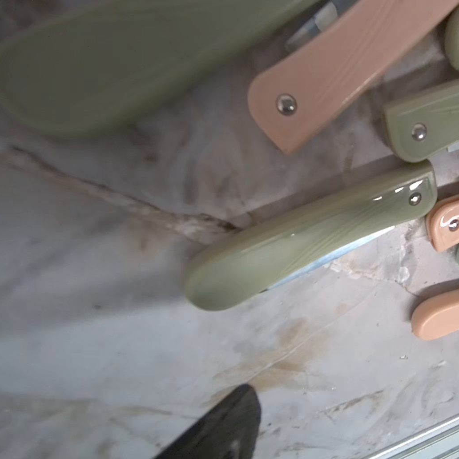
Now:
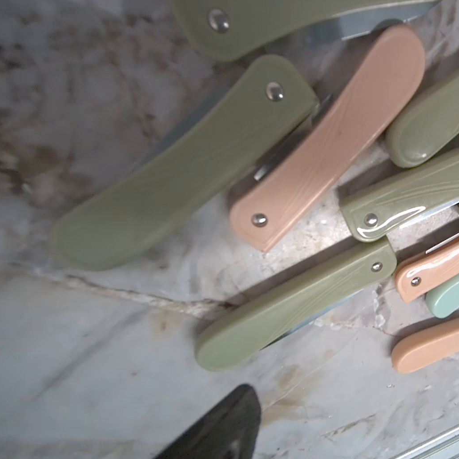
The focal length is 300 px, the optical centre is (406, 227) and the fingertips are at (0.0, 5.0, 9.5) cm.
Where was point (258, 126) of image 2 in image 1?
out of view
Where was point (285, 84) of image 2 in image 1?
out of view
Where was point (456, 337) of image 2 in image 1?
out of view
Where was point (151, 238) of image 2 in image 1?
[136, 100]
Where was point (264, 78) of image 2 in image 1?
out of view
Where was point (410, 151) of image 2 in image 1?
out of view
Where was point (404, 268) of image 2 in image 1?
[442, 208]
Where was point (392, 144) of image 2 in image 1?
[456, 36]
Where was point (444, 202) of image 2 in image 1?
out of view
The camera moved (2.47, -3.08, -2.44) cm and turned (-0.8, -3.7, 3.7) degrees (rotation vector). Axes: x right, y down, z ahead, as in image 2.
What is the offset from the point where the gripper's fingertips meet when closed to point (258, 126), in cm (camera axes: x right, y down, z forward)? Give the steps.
Match in image 1: out of view, so can't triangulate
Depth by eye ≈ 10.3 cm
Right of the camera ≈ -5.1 cm
Down from the camera ≈ -3.3 cm
Offset = (right, down, depth) − fingertips = (-5.1, -3.3, 10.3) − (0.0, 5.0, 9.5) = (-5.1, -8.3, 0.8) cm
Between the fingers? no
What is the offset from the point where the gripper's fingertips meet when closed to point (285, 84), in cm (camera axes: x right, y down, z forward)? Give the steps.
Match in image 1: out of view, so can't triangulate
Depth by eye ≈ 10.1 cm
Right of the camera ≈ -4.1 cm
Down from the camera ≈ -4.5 cm
Offset = (right, down, depth) − fingertips = (-4.1, -4.5, 10.1) − (0.0, 5.0, 9.5) = (-4.1, -9.5, 0.6) cm
Between the fingers? no
